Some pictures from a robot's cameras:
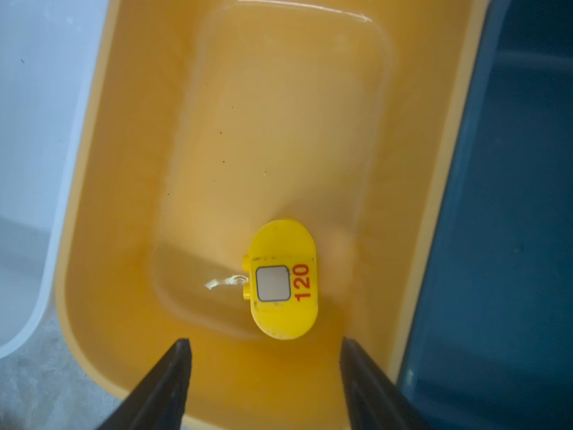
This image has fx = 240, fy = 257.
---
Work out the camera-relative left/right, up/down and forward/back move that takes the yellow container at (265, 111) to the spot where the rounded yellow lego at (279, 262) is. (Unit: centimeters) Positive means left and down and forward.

-0.8, 9.2, -3.3

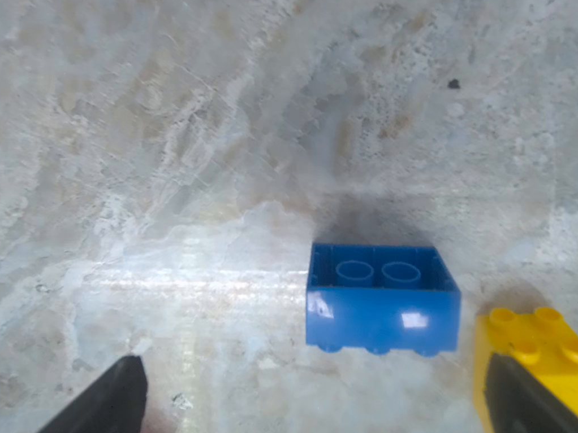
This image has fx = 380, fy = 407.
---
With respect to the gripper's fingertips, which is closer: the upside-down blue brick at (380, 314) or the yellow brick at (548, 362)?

upside-down blue brick

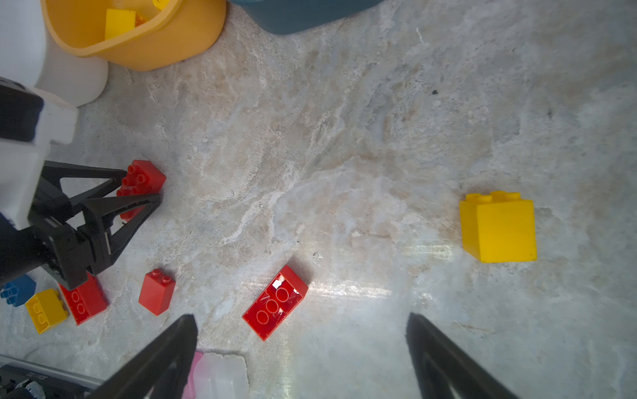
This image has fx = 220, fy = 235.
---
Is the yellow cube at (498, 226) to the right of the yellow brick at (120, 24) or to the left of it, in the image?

right

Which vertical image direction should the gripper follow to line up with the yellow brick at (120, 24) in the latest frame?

up

